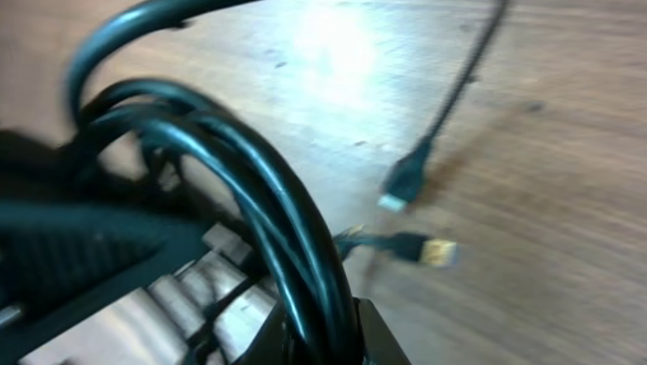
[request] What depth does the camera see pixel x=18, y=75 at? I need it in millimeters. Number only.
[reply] 578
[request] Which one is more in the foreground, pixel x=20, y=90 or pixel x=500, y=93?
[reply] pixel x=500, y=93
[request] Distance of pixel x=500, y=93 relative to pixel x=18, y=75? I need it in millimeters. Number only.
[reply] 641
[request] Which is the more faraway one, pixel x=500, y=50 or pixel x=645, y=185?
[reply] pixel x=500, y=50
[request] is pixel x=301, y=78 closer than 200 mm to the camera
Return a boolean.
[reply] false
